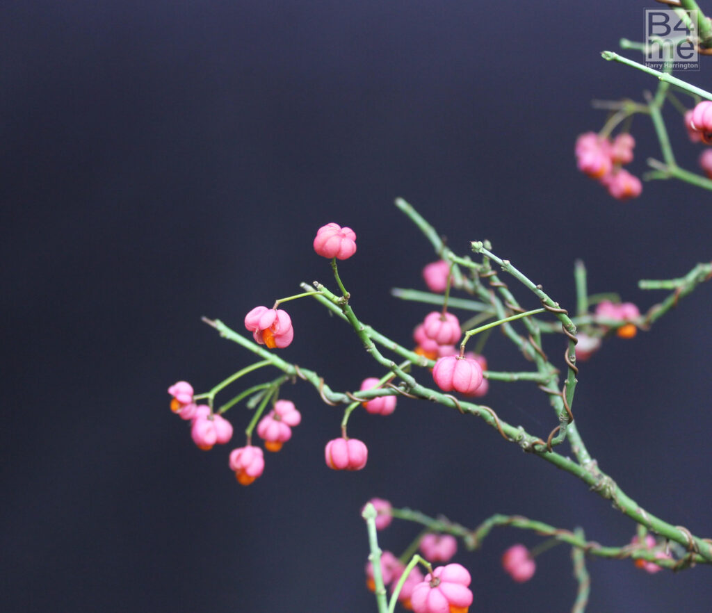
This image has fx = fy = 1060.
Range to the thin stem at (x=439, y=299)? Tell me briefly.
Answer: Maybe 352mm.
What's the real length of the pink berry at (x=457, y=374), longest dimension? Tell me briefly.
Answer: 12mm.
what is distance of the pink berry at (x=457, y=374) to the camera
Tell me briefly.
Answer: Looks like 257mm.
